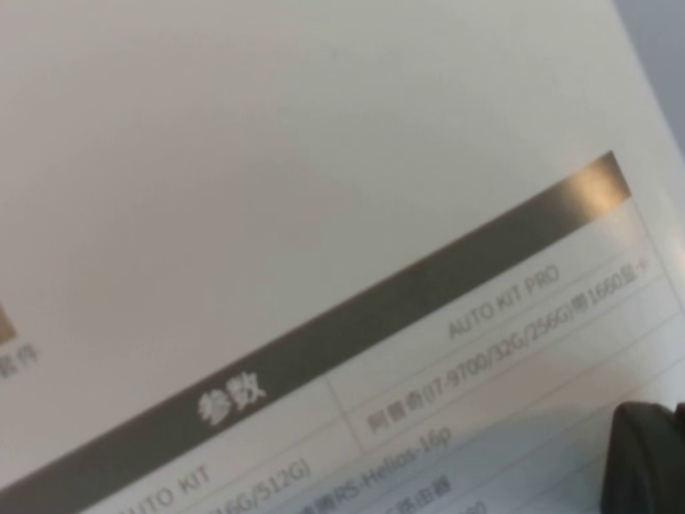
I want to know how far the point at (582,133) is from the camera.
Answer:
11.8 cm
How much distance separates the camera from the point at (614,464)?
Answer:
10.9 cm
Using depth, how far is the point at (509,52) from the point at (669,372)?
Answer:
5.3 cm
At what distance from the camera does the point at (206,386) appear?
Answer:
10.3 cm
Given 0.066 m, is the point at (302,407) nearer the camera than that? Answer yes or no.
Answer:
no
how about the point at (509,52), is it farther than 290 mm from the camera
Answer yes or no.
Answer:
no
